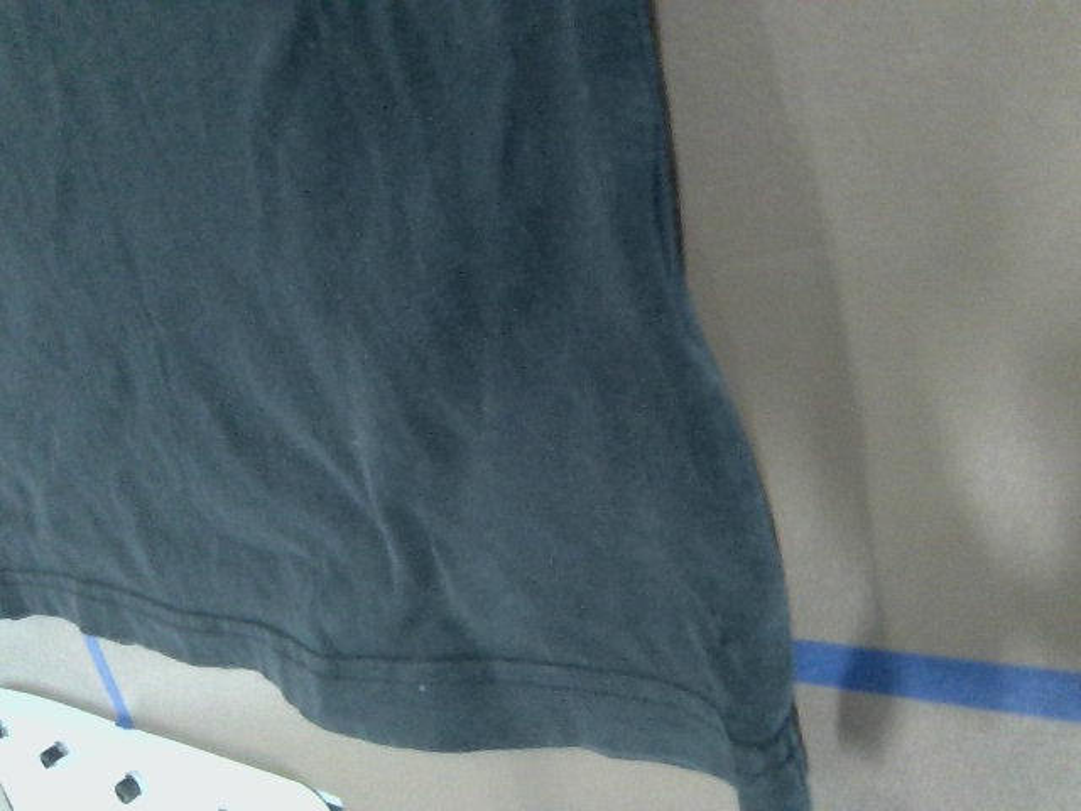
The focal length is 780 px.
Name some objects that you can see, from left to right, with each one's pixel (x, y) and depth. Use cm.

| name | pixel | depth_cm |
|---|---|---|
| white perforated plastic basket | [54, 756] | 33.9 |
| dark gray t-shirt | [355, 357] | 18.2 |

